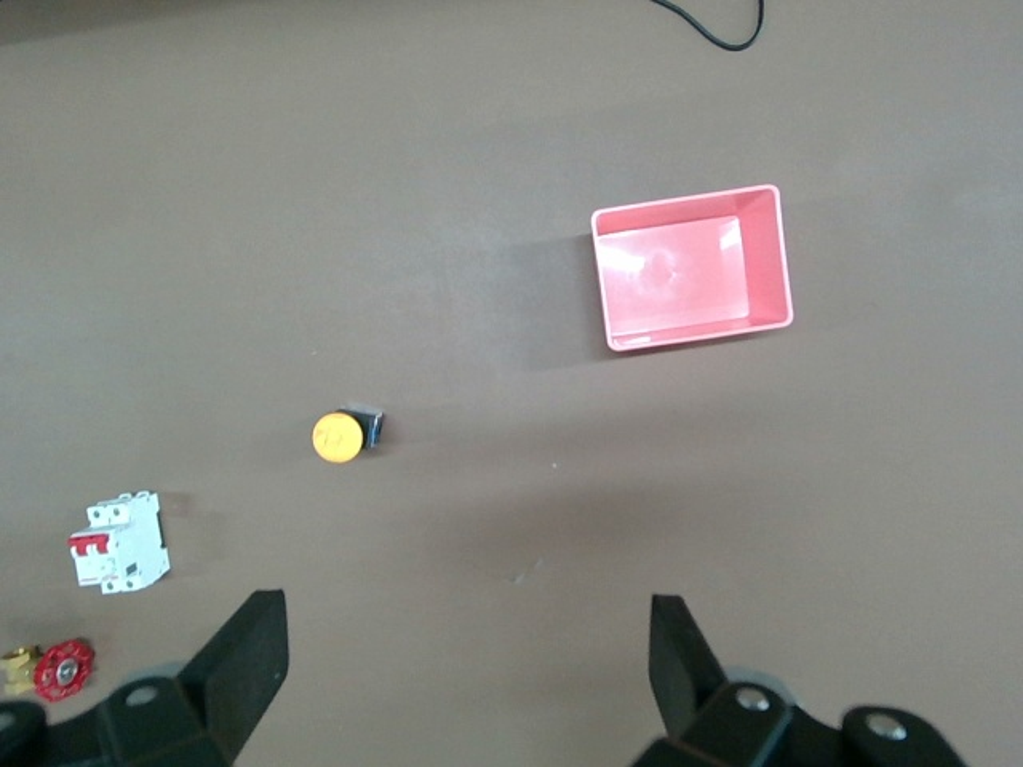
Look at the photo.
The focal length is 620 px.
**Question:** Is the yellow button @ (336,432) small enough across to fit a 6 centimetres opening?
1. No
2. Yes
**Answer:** 2

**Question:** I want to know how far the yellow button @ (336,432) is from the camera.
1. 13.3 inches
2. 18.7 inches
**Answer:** 2

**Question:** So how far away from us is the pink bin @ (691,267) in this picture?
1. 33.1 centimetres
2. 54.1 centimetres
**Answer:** 2

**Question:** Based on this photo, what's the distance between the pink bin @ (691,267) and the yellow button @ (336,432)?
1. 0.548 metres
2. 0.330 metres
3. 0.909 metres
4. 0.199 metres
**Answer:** 2

